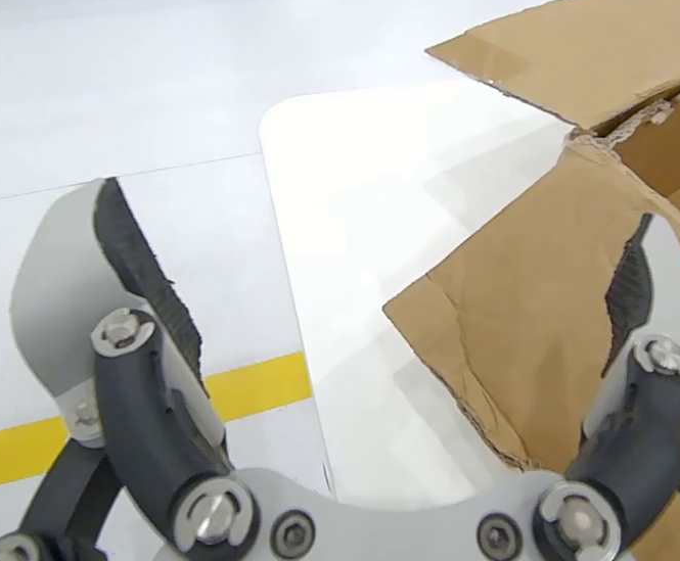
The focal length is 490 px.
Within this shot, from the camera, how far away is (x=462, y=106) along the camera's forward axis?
1.499 feet

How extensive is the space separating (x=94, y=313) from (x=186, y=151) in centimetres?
133.8

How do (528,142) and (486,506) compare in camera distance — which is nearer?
(486,506)

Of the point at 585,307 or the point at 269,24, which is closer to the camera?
the point at 585,307

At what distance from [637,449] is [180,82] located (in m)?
1.638

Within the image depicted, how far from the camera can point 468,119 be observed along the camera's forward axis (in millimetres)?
447

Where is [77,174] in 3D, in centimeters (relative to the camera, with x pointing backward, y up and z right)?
(-128.0, 27.1, -67.3)

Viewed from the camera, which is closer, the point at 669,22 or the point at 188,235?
the point at 669,22

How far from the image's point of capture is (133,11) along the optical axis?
1.683 metres

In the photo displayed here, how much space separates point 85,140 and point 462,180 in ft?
4.150

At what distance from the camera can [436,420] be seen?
297 mm

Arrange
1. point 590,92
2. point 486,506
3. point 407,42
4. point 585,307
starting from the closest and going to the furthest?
point 486,506
point 585,307
point 590,92
point 407,42

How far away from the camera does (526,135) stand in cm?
43.7

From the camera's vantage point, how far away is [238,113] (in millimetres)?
1409

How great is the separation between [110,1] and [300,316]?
1911 mm

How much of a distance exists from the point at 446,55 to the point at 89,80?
1.548m

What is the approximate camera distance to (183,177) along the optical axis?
127.8 cm

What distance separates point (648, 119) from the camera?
0.760 ft

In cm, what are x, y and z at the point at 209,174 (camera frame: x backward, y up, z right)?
(-128.3, 27.5, -34.0)

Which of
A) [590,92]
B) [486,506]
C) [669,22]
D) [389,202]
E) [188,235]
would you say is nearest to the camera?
[486,506]

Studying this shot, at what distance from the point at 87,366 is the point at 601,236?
178mm

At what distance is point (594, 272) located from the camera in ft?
0.603

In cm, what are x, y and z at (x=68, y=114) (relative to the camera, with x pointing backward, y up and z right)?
(-139.4, 46.7, -77.6)
